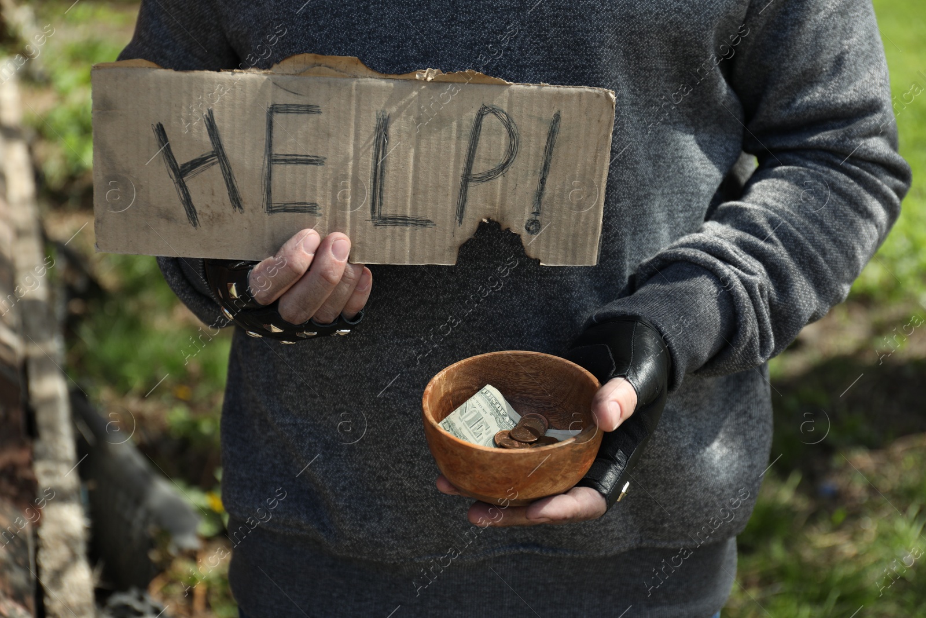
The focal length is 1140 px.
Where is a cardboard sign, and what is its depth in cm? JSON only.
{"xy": [345, 162], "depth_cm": 86.5}
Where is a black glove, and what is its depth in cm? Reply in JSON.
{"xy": [648, 383], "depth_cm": 83.5}
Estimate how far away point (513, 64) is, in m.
0.890
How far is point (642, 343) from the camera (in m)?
0.847
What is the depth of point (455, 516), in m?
0.966
